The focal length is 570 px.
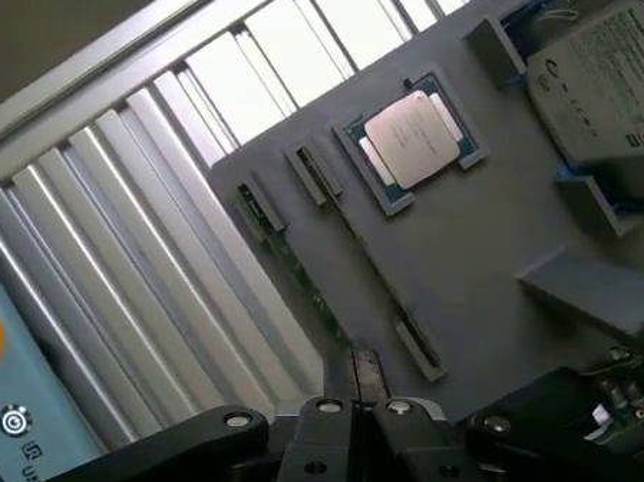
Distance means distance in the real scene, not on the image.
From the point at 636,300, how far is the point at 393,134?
13.8 cm

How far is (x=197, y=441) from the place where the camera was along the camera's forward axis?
9.8 centimetres

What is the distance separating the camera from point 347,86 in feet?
1.007

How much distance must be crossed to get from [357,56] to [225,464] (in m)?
0.256

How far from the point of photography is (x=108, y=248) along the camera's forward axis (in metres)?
0.321

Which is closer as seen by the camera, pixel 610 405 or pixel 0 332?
pixel 610 405

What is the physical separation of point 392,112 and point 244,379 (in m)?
0.172

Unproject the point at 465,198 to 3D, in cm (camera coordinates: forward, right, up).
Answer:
(31.4, 7.9, 2.4)

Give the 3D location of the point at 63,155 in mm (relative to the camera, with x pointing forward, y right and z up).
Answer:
(318, -149, 49)

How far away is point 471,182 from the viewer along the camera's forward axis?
313 mm

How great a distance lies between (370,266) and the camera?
12.49 inches

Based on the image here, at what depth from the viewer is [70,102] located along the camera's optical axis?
31.3 cm

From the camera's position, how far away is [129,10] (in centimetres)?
110.4

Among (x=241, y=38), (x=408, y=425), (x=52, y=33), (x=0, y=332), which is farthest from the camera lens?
(x=52, y=33)

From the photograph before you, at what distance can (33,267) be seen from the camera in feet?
1.055

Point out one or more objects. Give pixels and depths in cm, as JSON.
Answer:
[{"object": "square silver processor chip", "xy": [408, 139], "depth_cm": 29.6}, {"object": "ram", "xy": [307, 289], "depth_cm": 31.8}, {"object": "grey tray", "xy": [489, 261], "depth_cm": 31.8}, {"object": "silver hard drive", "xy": [627, 88], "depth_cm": 22.2}]

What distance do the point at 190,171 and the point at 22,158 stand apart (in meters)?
0.097
